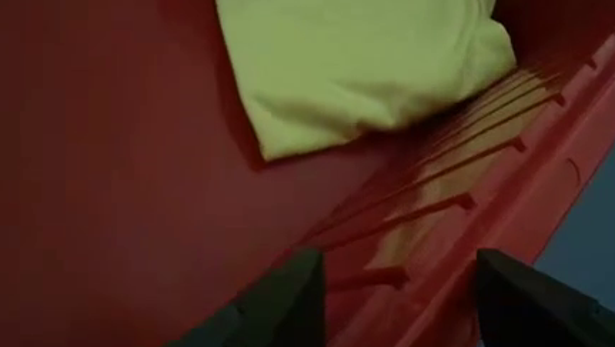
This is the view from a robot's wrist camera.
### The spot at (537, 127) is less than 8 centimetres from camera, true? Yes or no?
No

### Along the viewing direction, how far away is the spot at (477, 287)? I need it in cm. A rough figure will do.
Around 10 centimetres.

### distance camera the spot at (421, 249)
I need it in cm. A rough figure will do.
It's roughly 11 centimetres from the lens.

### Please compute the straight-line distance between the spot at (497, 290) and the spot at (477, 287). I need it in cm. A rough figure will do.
Approximately 1 centimetre.

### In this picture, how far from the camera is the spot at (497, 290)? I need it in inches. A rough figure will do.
I'd estimate 3 inches.

